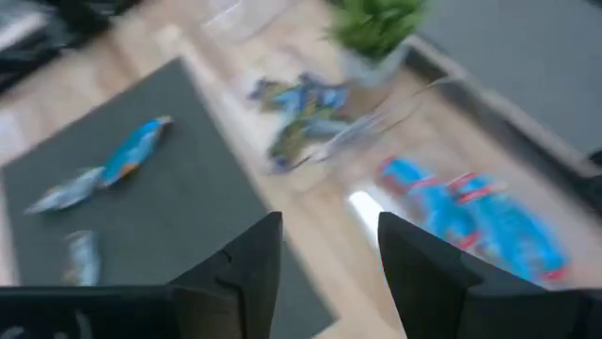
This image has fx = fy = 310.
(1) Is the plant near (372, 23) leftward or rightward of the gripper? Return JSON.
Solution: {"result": "right"}
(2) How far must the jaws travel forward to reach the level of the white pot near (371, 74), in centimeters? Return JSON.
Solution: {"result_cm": 31.2}
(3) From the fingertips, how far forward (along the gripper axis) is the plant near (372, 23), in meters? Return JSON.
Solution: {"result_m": 0.263}
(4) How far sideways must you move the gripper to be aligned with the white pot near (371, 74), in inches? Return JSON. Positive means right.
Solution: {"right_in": 3.0}
